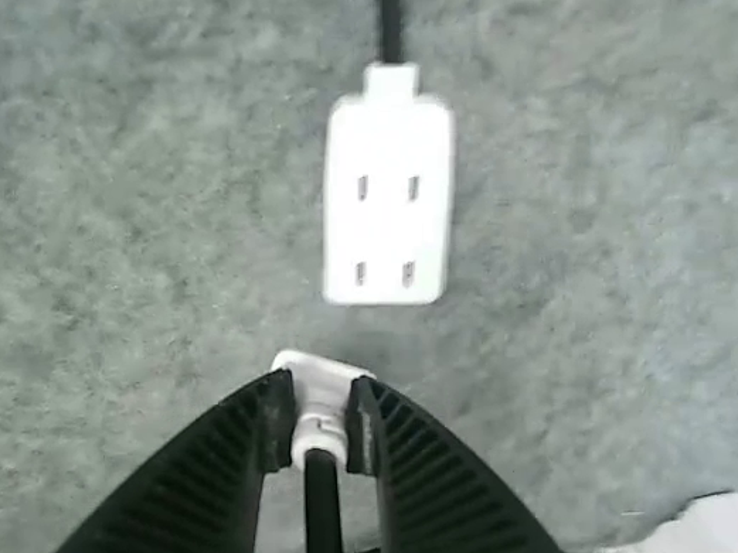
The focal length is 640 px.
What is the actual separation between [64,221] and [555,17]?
0.131m

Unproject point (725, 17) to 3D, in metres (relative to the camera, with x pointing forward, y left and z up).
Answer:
(0.158, -0.087, 0.063)

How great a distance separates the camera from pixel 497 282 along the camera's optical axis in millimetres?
183

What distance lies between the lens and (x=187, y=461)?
0.325ft

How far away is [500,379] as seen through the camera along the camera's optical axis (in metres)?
0.198

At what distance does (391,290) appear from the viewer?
161mm

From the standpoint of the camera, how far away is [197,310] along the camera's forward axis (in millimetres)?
178

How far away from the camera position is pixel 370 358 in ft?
0.624

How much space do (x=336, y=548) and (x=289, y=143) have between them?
99 millimetres

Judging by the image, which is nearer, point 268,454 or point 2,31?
point 268,454

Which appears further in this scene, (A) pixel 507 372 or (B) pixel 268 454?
(A) pixel 507 372

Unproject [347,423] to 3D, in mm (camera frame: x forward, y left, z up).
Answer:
(125, 4, -29)

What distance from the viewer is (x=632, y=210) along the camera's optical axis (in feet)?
0.583

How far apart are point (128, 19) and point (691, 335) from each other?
180 mm

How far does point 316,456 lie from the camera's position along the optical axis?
0.379 ft

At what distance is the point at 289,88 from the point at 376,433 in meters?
0.087

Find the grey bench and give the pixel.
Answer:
(72, 164)

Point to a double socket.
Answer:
(385,207)

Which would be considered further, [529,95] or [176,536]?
[529,95]

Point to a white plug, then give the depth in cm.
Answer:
(315,381), 14.1 cm
